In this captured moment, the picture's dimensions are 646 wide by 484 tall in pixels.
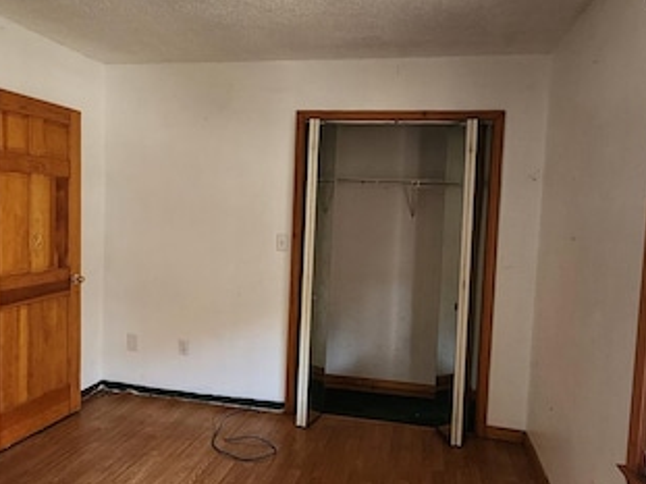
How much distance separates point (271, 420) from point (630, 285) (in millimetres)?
2449

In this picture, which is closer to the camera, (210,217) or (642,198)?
(642,198)

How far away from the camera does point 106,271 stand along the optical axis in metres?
3.81

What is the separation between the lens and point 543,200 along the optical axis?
321 centimetres

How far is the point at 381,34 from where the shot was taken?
9.52 ft

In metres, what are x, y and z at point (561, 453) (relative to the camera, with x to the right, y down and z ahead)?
(1.07, 0.95, 2.47)

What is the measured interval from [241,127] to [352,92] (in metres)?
0.77

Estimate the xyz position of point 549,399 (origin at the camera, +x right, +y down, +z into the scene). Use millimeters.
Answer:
(1136, 798, 2771)

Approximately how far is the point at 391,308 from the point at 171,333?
1.68m

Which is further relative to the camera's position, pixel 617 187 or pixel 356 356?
pixel 356 356

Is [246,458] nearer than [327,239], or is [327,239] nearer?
[246,458]

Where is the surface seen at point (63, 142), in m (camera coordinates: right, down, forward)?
(-1.62, -0.62, 3.20)

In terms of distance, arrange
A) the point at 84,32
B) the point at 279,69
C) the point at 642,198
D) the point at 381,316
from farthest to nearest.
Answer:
the point at 381,316 → the point at 279,69 → the point at 84,32 → the point at 642,198

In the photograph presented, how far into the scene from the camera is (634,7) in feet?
6.18

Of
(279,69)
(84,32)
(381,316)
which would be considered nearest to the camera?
(84,32)

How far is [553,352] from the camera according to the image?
8.97ft

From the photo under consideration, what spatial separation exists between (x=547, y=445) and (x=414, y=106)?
81.0 inches

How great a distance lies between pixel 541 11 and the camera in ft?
8.39

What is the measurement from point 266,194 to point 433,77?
1.29 meters

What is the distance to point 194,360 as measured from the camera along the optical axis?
374 centimetres

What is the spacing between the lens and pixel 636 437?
1639 mm

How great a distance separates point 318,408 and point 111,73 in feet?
9.13

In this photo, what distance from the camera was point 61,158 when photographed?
10.5 feet
